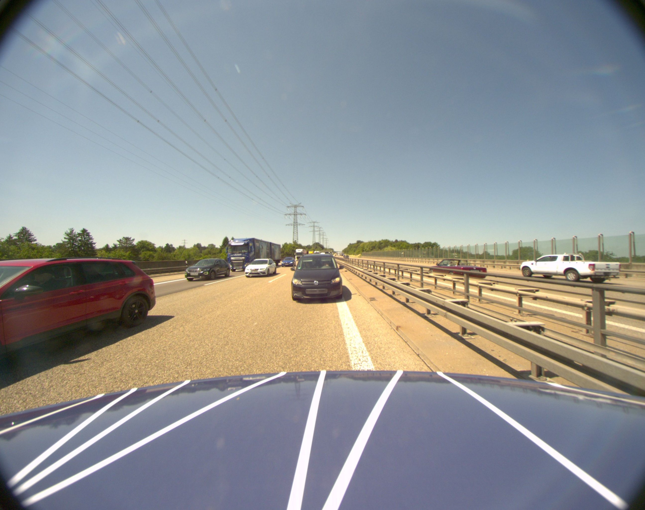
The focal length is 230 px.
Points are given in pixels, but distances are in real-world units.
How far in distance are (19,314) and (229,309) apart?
4415 millimetres

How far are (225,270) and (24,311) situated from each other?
1515 cm

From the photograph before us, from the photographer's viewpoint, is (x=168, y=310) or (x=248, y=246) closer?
(x=168, y=310)

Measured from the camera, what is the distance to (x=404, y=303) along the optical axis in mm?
6431

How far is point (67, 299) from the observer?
156 inches

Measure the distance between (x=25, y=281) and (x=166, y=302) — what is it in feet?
16.1

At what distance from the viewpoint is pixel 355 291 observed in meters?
10.0

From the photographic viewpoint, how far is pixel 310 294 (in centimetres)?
715

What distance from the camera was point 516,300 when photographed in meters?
5.19

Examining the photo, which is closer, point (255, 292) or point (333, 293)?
point (333, 293)

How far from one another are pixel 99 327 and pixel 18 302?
135 cm

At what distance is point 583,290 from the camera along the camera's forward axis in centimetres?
1106

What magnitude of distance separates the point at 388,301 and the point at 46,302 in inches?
302

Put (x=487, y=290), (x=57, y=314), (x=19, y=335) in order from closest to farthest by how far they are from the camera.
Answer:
(x=19, y=335), (x=57, y=314), (x=487, y=290)

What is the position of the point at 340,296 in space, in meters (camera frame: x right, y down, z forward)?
(0.57, 1.36, 7.90)

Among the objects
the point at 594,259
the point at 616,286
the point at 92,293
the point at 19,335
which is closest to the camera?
the point at 19,335

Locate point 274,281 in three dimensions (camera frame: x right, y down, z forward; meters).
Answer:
(-3.26, 1.61, 15.04)

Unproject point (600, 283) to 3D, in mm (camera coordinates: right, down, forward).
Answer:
(17885, 1664, 14643)

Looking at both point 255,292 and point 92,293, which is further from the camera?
point 255,292

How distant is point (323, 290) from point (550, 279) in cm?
1871

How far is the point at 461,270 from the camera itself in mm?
12667

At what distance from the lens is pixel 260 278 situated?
58.1 ft

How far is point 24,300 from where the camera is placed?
382cm
